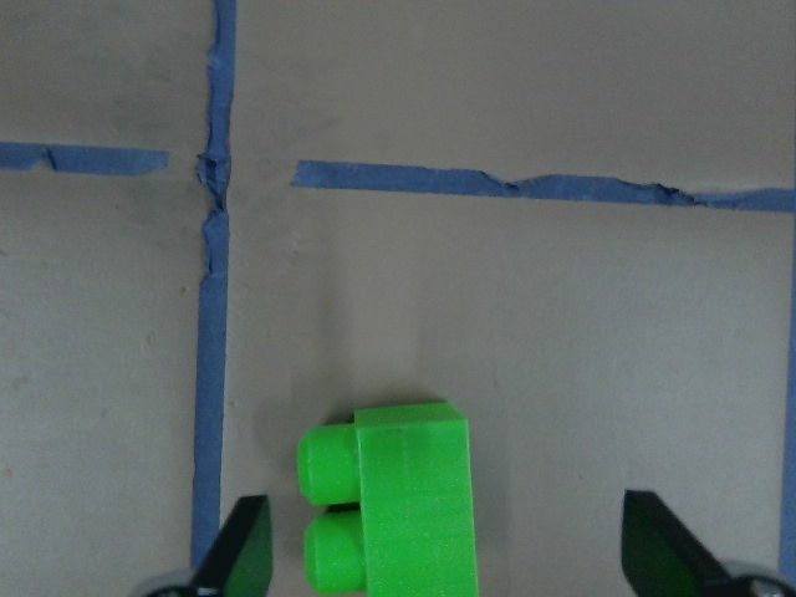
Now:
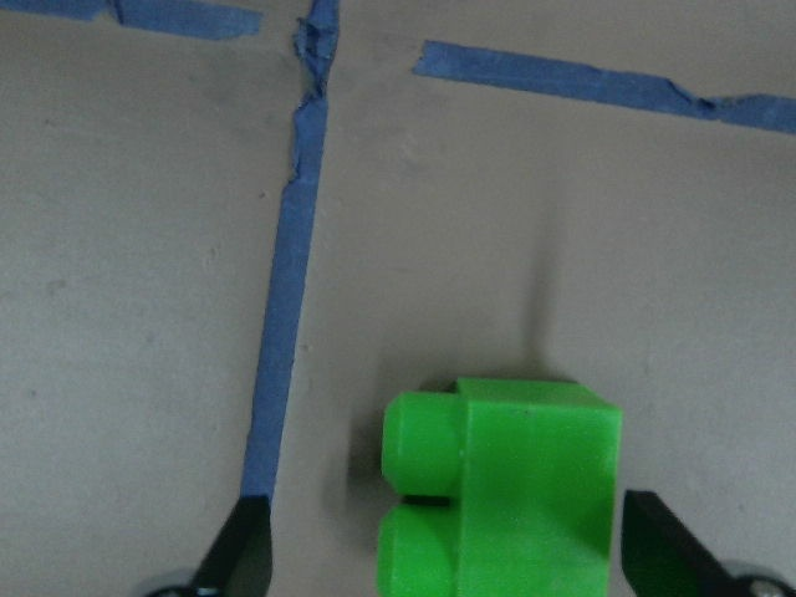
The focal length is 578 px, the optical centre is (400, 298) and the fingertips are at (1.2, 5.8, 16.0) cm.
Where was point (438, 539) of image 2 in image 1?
[349, 535]
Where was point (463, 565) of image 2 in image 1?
[368, 551]
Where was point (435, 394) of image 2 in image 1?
[334, 426]
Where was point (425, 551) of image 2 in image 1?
[340, 547]
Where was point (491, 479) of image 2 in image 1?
[380, 484]
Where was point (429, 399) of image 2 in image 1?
[329, 431]
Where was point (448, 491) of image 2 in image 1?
[351, 498]
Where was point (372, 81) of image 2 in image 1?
[261, 195]
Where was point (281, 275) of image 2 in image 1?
[206, 349]
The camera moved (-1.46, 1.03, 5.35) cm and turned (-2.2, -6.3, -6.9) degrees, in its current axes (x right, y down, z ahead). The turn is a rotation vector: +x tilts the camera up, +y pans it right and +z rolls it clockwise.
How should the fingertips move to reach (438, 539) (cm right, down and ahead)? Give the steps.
Same point in image 1: (349, 535)
Lens distortion: small
Without the rotation = (349, 535) rotated by (2.2, 6.3, 6.9) degrees = (387, 504)
Parallax in x = 387 - 438 = -51 px
Pixels from centre = 387 - 400 = -13 px
Depth = (focal length * move right - pixels from centre * move ahead) / parallax = (578 * (-1.46) - (-13) * 5.35) / (-51) = (-843.88 - (-69.55)) / (-51) = -774.33 / (-51) = 15.2 cm
Right of the camera = (x - centre x) * depth / focal length = (438 - 400) * 15.2 / 578 = 1.0 cm
Down from the camera = (y - centre y) * depth / focal length = (539 - 298) * 15.2 / 578 = 6.3 cm
From the fingertips = (right, down, depth) - fingertips = (1.0, 6.3, 15.2) - (1.2, 5.8, 16.0) = (-0.2, 0.5, -0.8) cm
Would closing now pinch that exact spot? yes
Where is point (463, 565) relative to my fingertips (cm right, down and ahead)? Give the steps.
Same point in image 1: (368, 551)
Lens distortion: small
Without the rotation = (368, 551) rotated by (2.2, 6.3, 6.9) degrees = (403, 523)
Parallax in x = 403 - 463 = -60 px
Pixels from centre = 403 - 400 = 3 px
Depth = (focal length * move right - pixels from centre * move ahead) / parallax = (578 * (-1.46) - 3 * 5.35) / (-60) = (-843.88 - 16.05) / (-60) = -859.93 / (-60) = 14.3 cm
Right of the camera = (x - centre x) * depth / focal length = (463 - 400) * 14.3 / 578 = 1.6 cm
Down from the camera = (y - centre y) * depth / focal length = (565 - 298) * 14.3 / 578 = 6.6 cm
From the fingertips = (right, down, depth) - fingertips = (1.6, 6.6, 14.3) - (1.2, 5.8, 16.0) = (0.4, 0.8, -1.7) cm
Would closing now pinch that exact spot? yes
